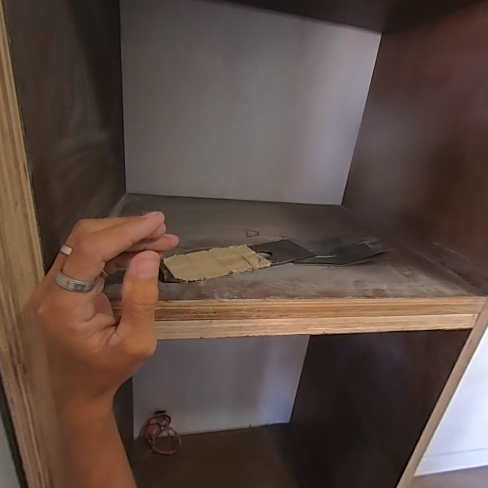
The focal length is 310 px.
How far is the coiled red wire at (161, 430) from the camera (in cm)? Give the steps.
Edges: (153, 412), (173, 454)
Physical size ≈ 10.5 cm
Size in pixels = sqrt((173 - 153)^2 + (454 - 412)^2) = 47 px
Depth = focal length * physical size / size in pixels = 310 * 10.5 / 47 = 69.3 cm
